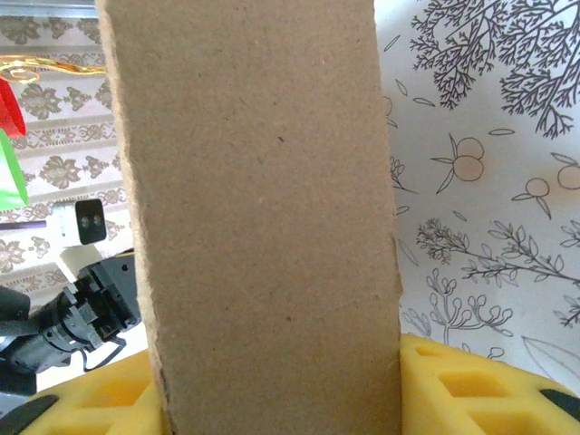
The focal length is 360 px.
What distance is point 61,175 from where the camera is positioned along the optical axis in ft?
2.364

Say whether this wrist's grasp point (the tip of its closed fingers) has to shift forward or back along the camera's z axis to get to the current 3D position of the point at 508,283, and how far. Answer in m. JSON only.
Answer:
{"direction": "forward", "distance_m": 0.024}

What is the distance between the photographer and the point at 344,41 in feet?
0.223

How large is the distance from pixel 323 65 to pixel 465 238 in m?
0.091

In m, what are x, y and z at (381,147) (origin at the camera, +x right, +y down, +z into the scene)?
(0.018, -0.014, 0.073)

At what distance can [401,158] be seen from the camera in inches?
5.67

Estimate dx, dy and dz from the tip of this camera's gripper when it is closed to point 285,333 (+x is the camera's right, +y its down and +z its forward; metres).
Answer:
(-0.002, -0.013, -0.025)

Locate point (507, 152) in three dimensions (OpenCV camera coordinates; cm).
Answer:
(6.6, -2.0, 10.8)

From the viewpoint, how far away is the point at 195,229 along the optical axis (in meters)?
0.060

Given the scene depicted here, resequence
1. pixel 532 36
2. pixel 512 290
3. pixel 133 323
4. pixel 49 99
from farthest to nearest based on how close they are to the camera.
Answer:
1. pixel 49 99
2. pixel 133 323
3. pixel 512 290
4. pixel 532 36

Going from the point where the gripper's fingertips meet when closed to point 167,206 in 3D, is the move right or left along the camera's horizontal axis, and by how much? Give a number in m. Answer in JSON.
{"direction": "left", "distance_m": 0.022}

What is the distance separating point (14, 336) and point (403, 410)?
361mm

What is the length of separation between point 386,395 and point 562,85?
90 millimetres

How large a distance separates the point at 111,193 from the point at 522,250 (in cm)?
81.1

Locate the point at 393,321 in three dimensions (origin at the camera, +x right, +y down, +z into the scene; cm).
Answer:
(2.2, 2.3, 7.7)

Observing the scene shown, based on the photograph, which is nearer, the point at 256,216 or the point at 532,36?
the point at 256,216

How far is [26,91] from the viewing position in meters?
0.679

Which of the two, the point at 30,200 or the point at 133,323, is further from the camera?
the point at 30,200

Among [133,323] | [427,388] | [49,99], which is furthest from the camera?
[49,99]

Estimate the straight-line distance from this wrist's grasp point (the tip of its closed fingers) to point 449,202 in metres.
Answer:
0.079

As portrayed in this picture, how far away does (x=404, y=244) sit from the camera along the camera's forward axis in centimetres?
15.4

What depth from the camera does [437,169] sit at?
13.1 centimetres

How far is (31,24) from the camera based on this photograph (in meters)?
0.672

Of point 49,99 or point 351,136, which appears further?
point 49,99

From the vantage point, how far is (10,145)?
380 mm

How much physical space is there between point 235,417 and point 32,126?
0.829m

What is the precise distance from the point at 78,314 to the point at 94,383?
10.88 inches
